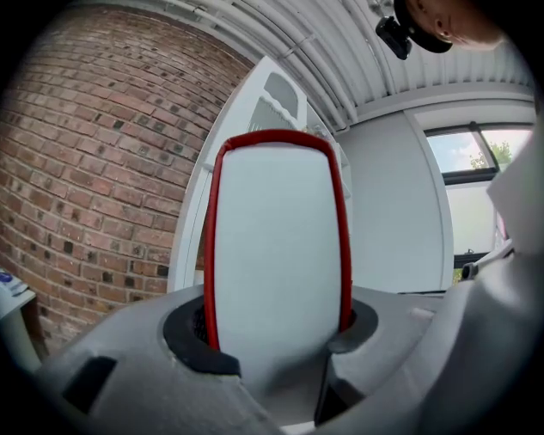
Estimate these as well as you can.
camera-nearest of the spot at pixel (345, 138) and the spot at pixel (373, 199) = The spot at pixel (373, 199)
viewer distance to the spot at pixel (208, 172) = 8.9 in
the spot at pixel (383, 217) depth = 31.7 in
